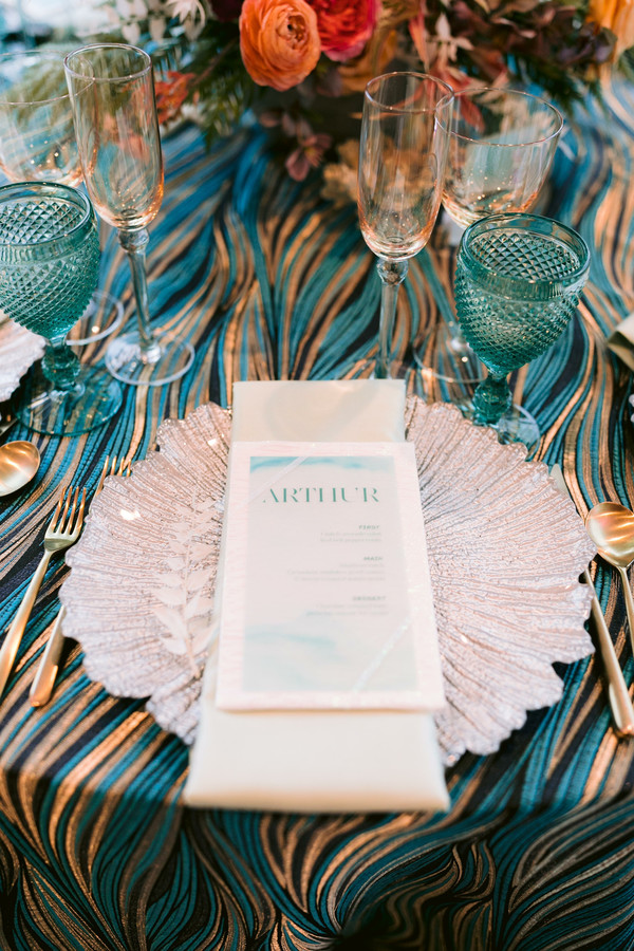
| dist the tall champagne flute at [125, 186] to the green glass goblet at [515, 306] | 0.283 metres |
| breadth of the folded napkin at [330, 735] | 0.121 metres |
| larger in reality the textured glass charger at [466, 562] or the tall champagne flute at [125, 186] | the textured glass charger |
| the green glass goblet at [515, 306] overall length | 0.157 metres |
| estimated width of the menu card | 0.120 metres |
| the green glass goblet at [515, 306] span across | 0.082 metres |
